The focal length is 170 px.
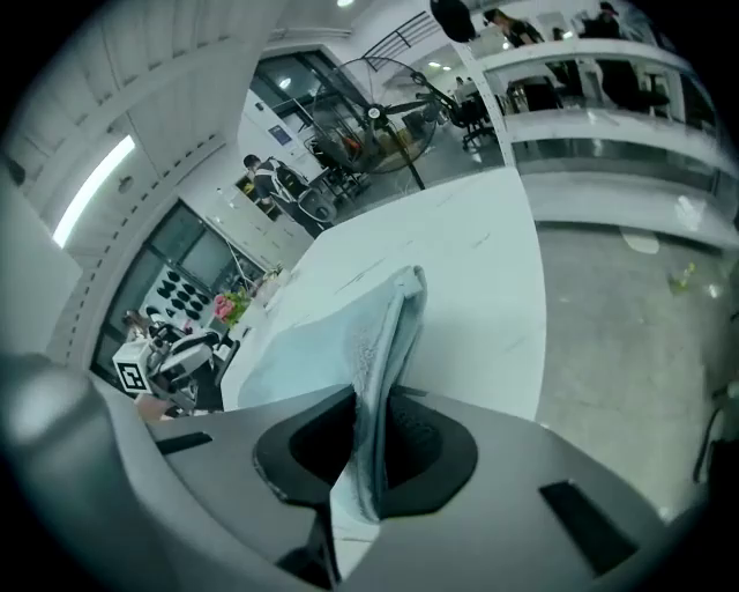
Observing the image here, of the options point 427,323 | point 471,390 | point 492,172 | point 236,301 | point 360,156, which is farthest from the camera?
point 360,156

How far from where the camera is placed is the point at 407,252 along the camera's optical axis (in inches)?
10.82

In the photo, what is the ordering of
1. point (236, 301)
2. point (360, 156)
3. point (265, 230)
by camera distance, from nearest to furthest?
point (236, 301) < point (265, 230) < point (360, 156)

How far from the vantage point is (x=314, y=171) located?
293.5 centimetres

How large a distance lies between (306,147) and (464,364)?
4296 millimetres

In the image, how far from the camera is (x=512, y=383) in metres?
0.103

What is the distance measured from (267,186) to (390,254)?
81.09 inches

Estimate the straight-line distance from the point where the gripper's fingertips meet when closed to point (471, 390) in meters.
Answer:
0.090

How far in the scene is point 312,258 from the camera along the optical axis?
565 millimetres

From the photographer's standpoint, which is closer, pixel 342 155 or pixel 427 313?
pixel 427 313

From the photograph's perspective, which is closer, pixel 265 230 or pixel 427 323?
pixel 427 323

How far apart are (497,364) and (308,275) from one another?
47.1 cm

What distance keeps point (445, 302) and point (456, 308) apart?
0.62 inches

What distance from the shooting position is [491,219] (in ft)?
0.676

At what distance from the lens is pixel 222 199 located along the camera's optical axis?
5.974ft

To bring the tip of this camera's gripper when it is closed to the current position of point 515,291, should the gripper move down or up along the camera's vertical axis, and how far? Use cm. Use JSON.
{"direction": "up", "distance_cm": 6.1}

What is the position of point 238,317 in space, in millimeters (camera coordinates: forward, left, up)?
(445, 390, -51)

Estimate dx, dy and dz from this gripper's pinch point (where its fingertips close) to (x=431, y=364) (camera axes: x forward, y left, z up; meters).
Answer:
(0.045, -0.063, -0.007)

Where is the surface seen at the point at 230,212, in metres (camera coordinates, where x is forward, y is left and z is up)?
(1.937, 1.987, 1.246)

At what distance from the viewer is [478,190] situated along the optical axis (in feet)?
0.845

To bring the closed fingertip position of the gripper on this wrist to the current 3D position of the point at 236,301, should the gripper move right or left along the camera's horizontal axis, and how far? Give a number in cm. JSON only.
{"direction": "left", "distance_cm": 37.8}

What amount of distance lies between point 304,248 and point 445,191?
111.53 inches

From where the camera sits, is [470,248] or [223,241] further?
[223,241]

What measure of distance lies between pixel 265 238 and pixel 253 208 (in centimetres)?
48.8

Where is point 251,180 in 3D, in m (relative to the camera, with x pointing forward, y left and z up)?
(2.027, 1.792, 1.788)

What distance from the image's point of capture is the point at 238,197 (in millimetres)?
1956

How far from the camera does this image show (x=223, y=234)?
2.137m
